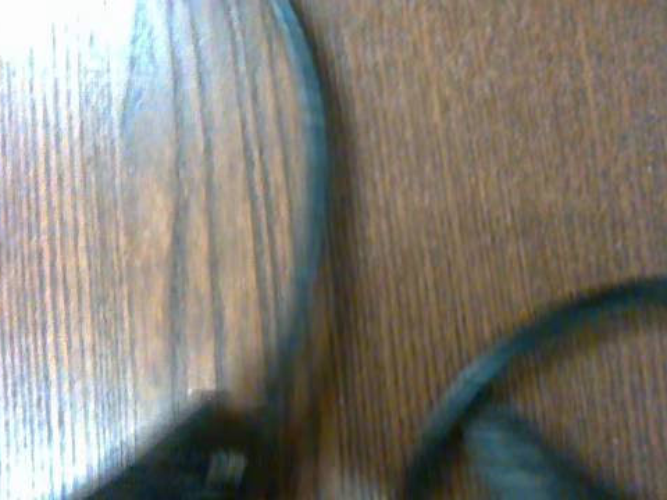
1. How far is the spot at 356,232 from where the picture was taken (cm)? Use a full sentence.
Looking through the camera, the spot at 356,232 is about 10.5 centimeters away.
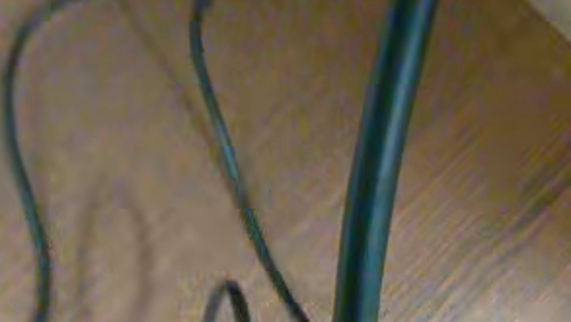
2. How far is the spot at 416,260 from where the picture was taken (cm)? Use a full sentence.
Looking through the camera, the spot at 416,260 is about 34.2 centimeters away.
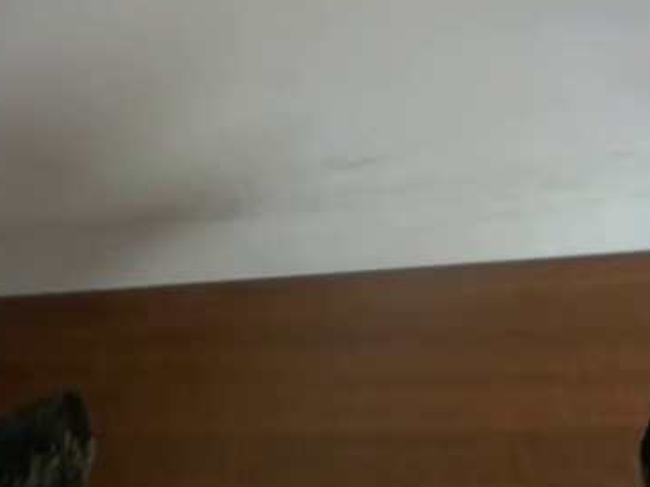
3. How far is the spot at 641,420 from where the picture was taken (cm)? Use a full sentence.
Looking through the camera, the spot at 641,420 is about 43.3 centimeters away.
